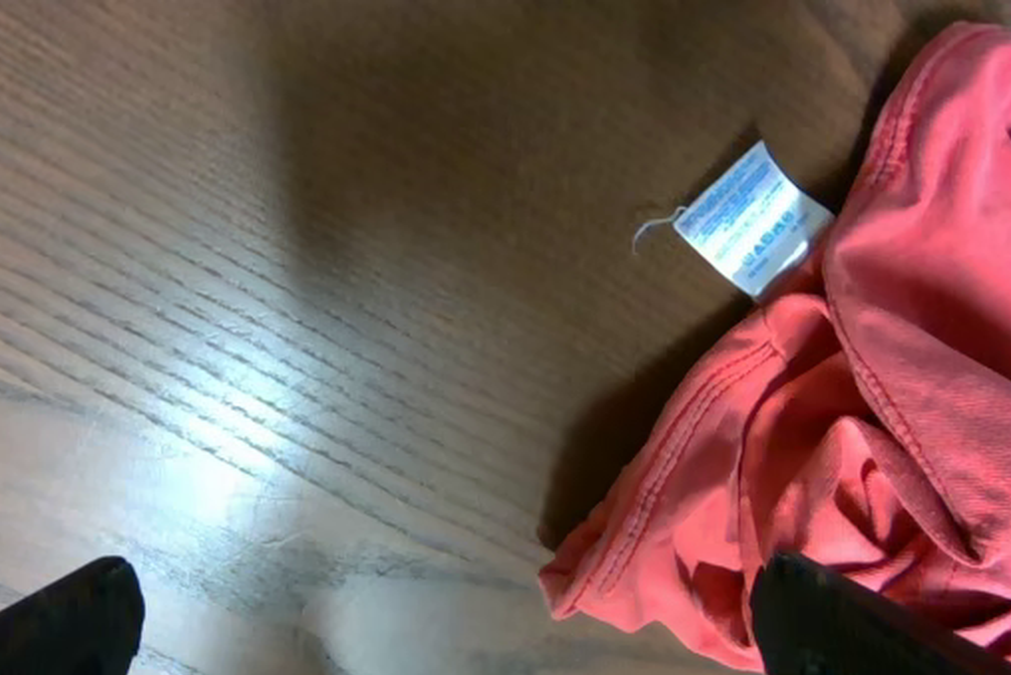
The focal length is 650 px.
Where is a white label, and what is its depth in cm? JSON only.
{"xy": [751, 222], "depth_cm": 18.8}
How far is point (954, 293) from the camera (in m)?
0.189
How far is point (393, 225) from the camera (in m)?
0.179
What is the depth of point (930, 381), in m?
0.178
